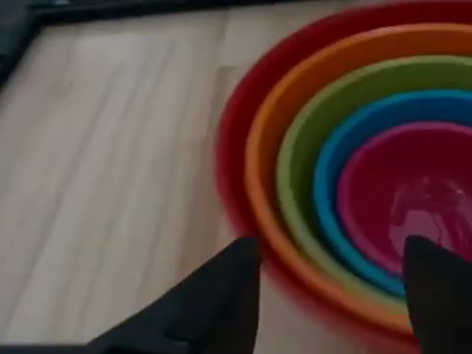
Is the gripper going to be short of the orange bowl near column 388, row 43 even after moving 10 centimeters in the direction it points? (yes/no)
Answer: Yes.
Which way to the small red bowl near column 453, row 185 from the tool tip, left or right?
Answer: Right.
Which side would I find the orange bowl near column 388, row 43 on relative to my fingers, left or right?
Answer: Right.
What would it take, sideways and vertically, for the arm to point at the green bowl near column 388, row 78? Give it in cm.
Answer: 4.9 centimeters to the right, then 1.6 centimeters up.
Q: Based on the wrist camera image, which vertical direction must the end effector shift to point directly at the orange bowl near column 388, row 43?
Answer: Up.
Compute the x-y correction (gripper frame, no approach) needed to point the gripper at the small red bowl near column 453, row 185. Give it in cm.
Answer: 8.8 centimeters to the right, then 4.6 centimeters down.
